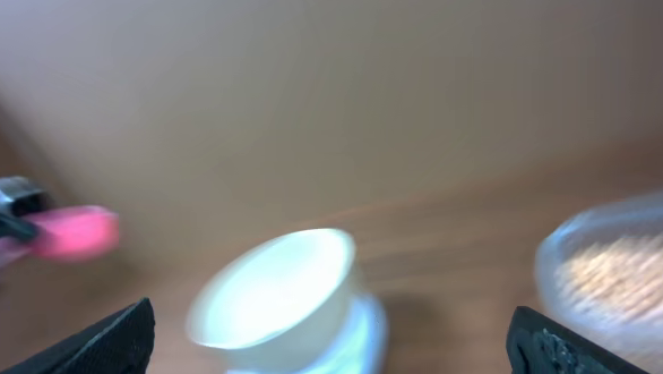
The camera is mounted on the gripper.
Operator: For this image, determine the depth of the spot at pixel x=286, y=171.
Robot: 27.9in
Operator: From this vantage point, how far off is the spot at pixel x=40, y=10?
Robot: 27.5in
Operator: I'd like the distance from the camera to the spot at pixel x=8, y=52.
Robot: 30.4in
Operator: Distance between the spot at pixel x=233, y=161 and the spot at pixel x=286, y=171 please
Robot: 4.5in
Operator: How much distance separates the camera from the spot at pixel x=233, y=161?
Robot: 29.0in
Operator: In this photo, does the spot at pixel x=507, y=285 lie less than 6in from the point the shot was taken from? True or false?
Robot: false
